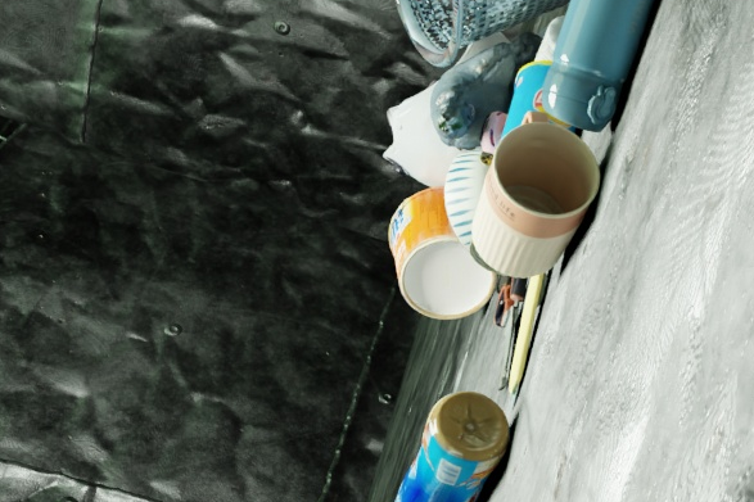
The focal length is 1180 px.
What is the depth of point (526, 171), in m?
1.075
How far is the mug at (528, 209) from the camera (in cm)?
92.6
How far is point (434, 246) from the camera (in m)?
1.438
